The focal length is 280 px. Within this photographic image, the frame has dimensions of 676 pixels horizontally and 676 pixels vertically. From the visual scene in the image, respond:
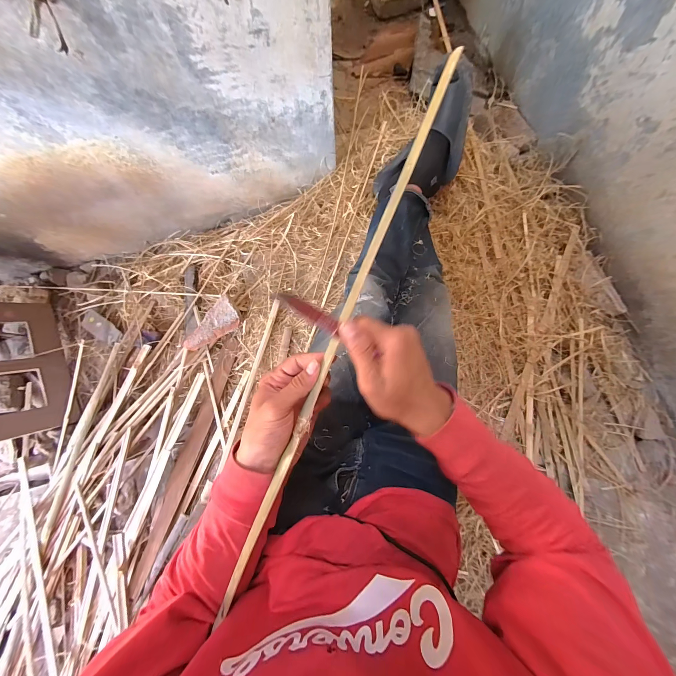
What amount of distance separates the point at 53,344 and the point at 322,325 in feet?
3.53

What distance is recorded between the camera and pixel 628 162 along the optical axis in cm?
74.1

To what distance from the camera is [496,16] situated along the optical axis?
1.01 m

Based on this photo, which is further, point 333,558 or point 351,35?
point 351,35

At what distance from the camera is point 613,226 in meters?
0.82

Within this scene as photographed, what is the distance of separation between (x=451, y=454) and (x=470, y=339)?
60.0 cm

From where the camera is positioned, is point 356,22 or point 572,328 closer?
point 572,328

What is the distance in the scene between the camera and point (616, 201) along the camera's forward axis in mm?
793

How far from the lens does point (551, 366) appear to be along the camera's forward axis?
76.2cm

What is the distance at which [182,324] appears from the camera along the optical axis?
889 mm

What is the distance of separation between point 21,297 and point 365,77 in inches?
55.90

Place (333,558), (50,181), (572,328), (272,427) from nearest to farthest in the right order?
(272,427)
(333,558)
(50,181)
(572,328)

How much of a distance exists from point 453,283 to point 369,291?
37.9cm

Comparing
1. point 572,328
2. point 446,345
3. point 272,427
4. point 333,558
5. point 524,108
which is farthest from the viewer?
point 524,108

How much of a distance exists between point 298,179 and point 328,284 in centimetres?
33.7

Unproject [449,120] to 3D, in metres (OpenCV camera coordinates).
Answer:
(0.289, -0.565, 0.738)

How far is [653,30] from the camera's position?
2.077ft

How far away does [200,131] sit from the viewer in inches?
25.85

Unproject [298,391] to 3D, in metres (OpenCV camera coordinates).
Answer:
(-0.040, 0.053, 0.283)

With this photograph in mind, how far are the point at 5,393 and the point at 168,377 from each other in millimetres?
483

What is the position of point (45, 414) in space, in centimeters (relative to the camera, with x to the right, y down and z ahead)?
(-85.9, 22.5, 83.5)

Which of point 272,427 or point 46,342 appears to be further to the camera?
point 46,342

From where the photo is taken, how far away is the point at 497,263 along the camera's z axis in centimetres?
85.1
